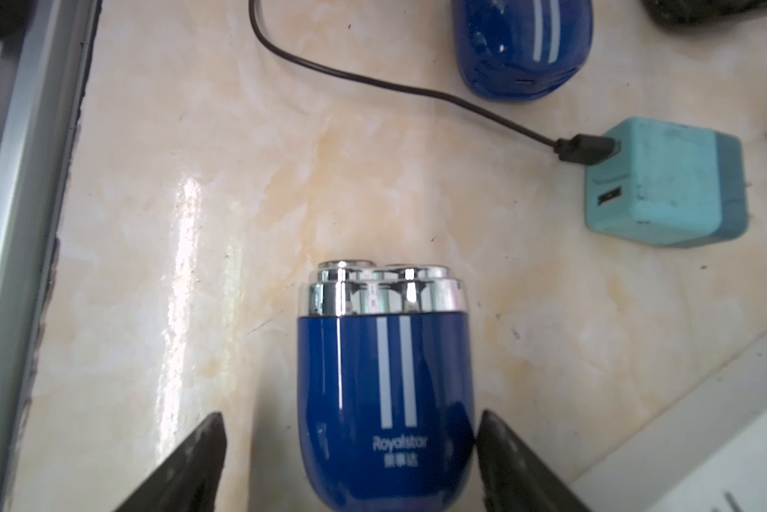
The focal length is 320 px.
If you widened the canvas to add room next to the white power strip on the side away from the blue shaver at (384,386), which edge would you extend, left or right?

right

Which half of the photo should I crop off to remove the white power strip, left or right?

right

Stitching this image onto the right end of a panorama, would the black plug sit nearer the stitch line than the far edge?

no

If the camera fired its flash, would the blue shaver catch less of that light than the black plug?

no

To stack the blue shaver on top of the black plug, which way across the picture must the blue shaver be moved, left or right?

right

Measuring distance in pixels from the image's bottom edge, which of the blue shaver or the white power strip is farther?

the blue shaver

